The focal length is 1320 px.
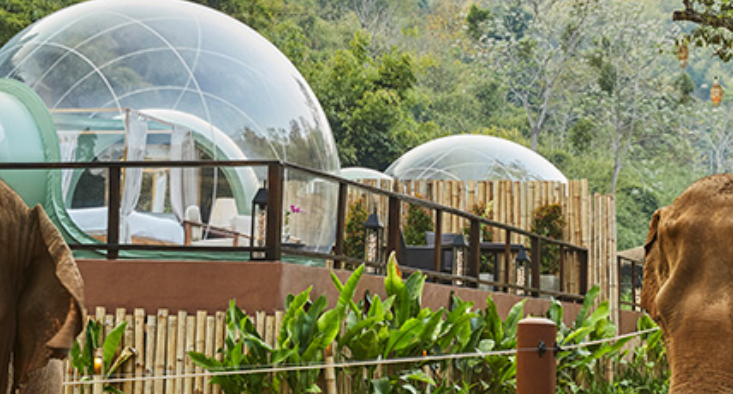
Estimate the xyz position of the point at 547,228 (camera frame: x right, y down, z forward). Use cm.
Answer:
(273, 48, 2025)

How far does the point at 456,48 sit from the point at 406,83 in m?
32.0

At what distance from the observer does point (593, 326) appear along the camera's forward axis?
50.2 ft

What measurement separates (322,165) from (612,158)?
152ft

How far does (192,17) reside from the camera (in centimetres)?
1504

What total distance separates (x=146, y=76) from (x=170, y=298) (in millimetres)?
3982

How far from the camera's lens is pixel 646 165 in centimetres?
6052

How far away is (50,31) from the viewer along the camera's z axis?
48.1 ft

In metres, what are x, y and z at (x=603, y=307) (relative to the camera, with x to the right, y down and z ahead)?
(2.74, 1.28, 15.49)

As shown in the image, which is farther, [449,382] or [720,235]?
[449,382]

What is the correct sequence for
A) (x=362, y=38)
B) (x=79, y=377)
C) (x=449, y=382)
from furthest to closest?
(x=362, y=38) → (x=449, y=382) → (x=79, y=377)

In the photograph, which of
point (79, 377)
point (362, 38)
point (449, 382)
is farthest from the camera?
point (362, 38)

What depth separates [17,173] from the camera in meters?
12.8

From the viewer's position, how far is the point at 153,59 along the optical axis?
14146 millimetres

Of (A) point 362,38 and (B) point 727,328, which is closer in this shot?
(B) point 727,328

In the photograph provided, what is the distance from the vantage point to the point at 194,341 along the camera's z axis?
10.3m

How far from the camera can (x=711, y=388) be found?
448cm

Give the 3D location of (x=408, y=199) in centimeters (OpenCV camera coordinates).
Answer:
(41, 3, 1297)

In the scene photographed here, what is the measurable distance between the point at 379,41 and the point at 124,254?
48400 mm

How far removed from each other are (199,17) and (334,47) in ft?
127

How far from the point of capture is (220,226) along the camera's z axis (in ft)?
43.8

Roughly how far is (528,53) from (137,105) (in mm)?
44933

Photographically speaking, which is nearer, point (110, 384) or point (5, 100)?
point (110, 384)
